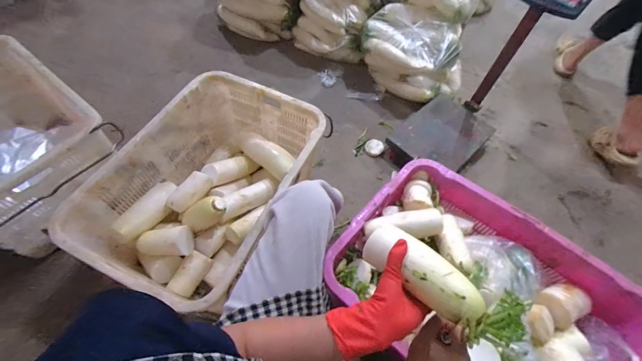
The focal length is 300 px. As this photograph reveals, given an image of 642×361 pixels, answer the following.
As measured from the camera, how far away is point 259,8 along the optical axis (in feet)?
4.75

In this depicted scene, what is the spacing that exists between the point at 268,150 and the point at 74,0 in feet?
4.82

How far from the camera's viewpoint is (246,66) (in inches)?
60.45

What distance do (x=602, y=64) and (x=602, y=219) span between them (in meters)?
0.74

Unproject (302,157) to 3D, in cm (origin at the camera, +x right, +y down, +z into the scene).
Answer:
(-5.3, -6.5, 85.9)

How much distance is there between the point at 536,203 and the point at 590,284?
462 mm

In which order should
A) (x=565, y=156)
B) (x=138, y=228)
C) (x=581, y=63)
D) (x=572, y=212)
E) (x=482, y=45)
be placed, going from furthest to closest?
(x=482, y=45), (x=581, y=63), (x=565, y=156), (x=572, y=212), (x=138, y=228)

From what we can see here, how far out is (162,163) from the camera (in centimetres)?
95.6

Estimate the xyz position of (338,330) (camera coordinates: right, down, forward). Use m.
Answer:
(0.024, 0.206, 0.414)

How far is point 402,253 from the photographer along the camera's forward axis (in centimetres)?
44.3

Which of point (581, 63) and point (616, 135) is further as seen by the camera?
point (581, 63)

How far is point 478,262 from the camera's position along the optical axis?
706 millimetres

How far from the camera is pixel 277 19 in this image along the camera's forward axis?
1451mm

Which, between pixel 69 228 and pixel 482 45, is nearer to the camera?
pixel 69 228

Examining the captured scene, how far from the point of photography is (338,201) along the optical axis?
2.842 feet

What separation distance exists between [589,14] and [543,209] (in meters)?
1.37

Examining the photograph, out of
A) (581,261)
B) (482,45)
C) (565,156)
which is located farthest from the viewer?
(482,45)

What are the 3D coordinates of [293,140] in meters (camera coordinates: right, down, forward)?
(-0.101, -0.143, 1.090)

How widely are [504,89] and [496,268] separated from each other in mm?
1258

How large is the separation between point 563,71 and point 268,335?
1.85 m

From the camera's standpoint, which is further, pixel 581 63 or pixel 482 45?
pixel 482 45

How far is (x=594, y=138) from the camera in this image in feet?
4.17

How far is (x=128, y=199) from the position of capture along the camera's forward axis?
2.958 ft
